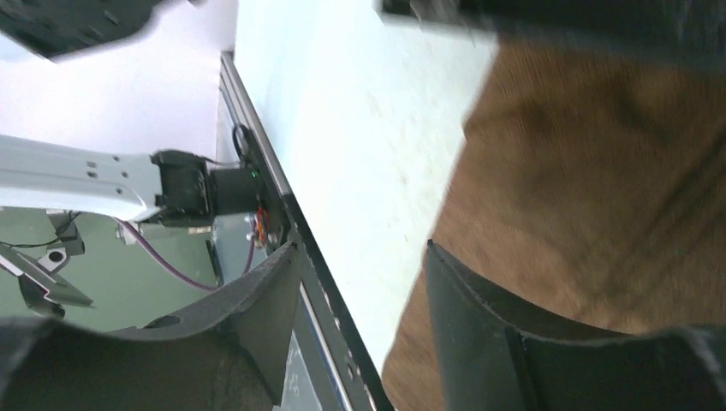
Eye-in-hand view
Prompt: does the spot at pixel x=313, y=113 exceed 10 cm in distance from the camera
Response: yes

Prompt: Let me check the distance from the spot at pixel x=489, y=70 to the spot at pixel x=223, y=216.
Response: Around 39.7 cm, point to point.

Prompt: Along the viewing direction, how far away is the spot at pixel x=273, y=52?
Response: That's 43.1 cm.

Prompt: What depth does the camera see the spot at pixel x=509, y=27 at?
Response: 9.5 cm, roughly.

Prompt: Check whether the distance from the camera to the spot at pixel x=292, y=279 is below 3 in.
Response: no

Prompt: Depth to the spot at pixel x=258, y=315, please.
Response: Approximately 9.0 cm.

